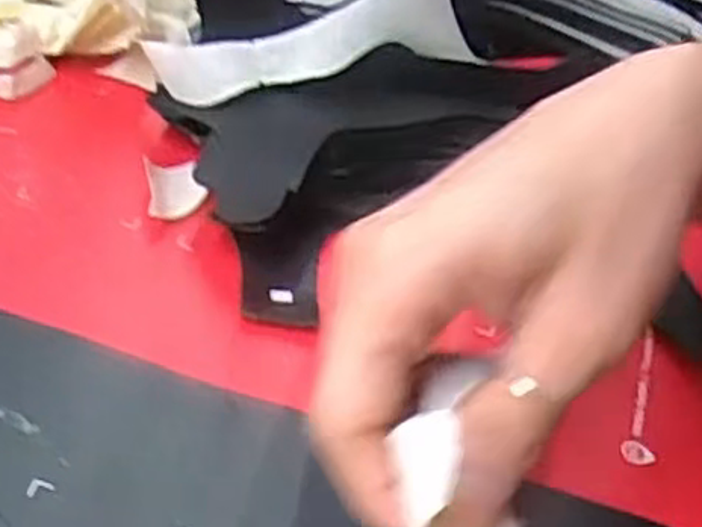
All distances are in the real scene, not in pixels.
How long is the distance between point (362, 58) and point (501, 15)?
0.266 ft

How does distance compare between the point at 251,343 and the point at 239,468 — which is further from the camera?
the point at 251,343

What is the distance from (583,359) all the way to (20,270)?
220 mm

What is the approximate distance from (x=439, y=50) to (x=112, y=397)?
20.7cm

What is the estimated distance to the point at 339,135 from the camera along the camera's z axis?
392mm

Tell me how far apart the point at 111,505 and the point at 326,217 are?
0.146 meters

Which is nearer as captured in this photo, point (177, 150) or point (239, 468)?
point (239, 468)

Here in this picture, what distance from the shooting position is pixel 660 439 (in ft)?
1.158

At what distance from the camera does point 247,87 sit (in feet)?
1.343

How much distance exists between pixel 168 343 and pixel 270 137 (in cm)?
9.5

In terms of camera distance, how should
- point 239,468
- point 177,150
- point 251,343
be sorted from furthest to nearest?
1. point 177,150
2. point 251,343
3. point 239,468

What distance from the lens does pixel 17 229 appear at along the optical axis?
1.253 ft

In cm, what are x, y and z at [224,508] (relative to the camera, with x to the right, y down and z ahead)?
(-3.9, 7.7, 30.9)

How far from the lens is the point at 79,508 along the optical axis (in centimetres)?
30.1

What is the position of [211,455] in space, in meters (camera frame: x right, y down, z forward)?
(-0.045, 0.062, 0.323)

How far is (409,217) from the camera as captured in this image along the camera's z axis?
9.17 inches

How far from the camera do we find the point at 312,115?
40.0 cm

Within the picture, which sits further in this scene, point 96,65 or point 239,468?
point 96,65

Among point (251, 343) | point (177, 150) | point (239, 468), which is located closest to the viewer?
point (239, 468)

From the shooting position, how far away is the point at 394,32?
16.94 inches

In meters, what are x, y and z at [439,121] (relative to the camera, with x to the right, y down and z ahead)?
(0.033, -0.054, 0.404)

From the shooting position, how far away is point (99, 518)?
0.984 ft

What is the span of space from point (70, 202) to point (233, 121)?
2.87 inches
